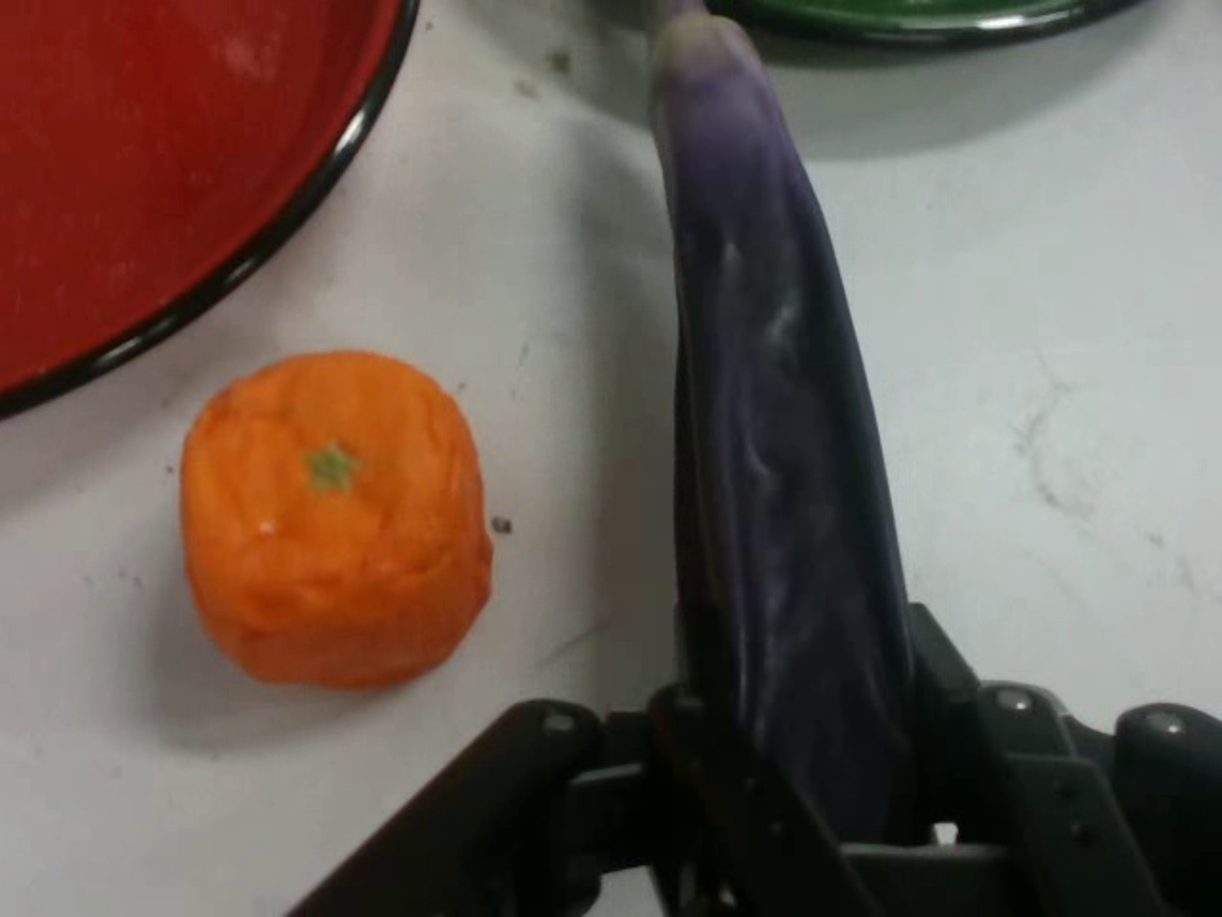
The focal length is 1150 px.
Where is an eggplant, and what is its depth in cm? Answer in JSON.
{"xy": [791, 577], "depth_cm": 16.4}
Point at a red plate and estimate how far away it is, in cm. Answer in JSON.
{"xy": [176, 132], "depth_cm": 26.8}
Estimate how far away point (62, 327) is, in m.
0.251
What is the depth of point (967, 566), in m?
0.244
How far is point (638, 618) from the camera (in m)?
0.238
